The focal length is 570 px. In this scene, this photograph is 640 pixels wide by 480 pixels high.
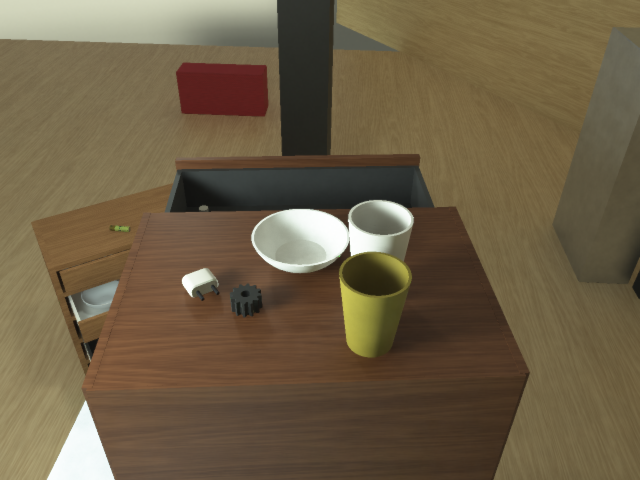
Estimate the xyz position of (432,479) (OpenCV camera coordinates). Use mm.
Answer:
(137, 291, 693)

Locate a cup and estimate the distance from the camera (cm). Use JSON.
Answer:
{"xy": [369, 311], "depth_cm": 55.4}

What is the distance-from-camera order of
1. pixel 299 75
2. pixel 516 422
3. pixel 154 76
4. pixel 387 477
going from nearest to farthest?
1. pixel 387 477
2. pixel 516 422
3. pixel 299 75
4. pixel 154 76

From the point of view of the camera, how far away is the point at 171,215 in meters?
0.817

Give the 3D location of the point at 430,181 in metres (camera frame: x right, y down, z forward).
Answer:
(0.627, -0.332, 3.237)

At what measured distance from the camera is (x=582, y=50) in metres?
3.565

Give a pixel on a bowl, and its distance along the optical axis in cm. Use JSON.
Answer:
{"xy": [300, 240], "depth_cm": 76.5}

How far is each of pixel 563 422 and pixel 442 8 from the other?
3.508 meters

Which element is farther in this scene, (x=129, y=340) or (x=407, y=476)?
(x=407, y=476)

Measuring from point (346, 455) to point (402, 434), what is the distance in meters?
0.071

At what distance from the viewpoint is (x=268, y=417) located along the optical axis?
605 millimetres

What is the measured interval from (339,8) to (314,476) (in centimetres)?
559.6

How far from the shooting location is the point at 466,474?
69.0cm

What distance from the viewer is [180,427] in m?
0.607

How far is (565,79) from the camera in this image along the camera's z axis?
3730 mm

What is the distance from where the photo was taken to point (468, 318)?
25.73 inches

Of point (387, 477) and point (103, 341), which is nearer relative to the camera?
point (103, 341)

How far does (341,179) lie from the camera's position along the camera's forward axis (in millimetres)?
1004

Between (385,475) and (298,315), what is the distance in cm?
22.2
